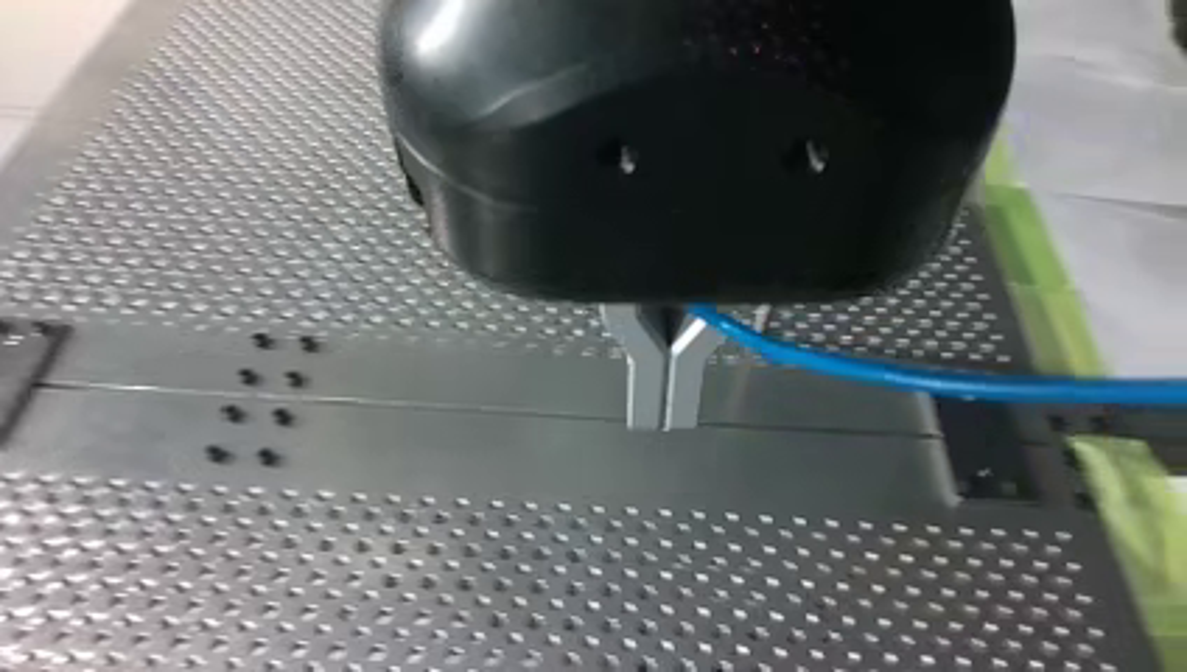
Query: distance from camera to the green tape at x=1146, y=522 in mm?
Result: about 518 millimeters
